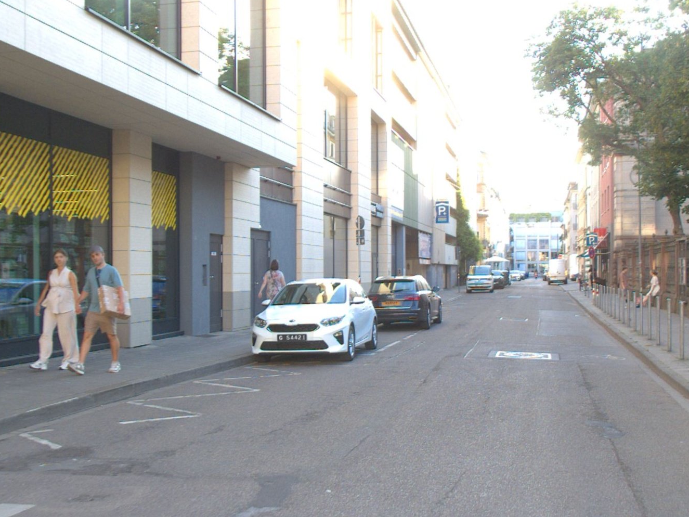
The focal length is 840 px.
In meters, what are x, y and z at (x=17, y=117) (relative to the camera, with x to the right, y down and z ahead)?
(-4.96, -2.04, 12.69)

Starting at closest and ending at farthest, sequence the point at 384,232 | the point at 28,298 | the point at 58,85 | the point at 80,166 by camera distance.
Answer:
1. the point at 58,85
2. the point at 80,166
3. the point at 28,298
4. the point at 384,232

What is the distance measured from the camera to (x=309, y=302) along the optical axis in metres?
15.3

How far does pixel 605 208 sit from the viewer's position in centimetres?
5795

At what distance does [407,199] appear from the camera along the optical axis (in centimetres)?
4827

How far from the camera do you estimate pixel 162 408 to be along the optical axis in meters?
9.61

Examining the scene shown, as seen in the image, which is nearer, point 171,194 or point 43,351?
point 43,351

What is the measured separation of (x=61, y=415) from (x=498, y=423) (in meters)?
4.70

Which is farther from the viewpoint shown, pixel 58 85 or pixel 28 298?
pixel 28 298

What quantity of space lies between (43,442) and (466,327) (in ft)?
53.5

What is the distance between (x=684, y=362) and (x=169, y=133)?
32.5 ft

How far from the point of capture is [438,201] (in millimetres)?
59568

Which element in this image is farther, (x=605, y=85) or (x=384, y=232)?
(x=384, y=232)

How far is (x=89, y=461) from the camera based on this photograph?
6951mm

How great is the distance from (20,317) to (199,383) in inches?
273

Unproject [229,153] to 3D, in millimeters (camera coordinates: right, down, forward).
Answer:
(-2570, -2229, 18701)

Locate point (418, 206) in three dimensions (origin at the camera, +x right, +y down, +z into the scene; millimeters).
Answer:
(4667, -3111, 52719)

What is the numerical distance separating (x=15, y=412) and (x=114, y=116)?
682 cm

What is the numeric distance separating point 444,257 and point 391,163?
83.3ft

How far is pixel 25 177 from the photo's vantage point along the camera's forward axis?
12808 millimetres

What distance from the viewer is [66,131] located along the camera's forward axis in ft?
45.4

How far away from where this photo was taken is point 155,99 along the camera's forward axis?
13.3m

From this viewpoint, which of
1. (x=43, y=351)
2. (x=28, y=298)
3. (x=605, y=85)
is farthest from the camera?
(x=605, y=85)
